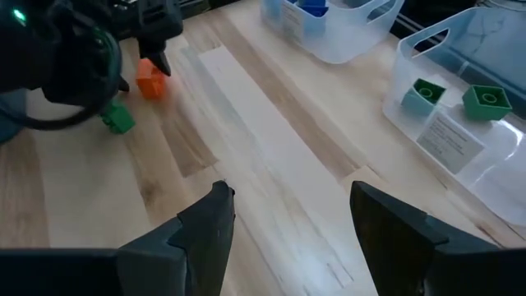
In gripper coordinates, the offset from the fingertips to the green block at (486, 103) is 22.6 cm to the right, 0.3 cm up and 18.8 cm forward.
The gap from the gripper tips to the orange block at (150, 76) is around 28.6 cm.
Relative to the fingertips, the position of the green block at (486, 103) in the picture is higher.
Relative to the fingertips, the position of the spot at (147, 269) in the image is lower.
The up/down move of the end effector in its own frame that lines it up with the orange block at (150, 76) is 2.5 cm up.
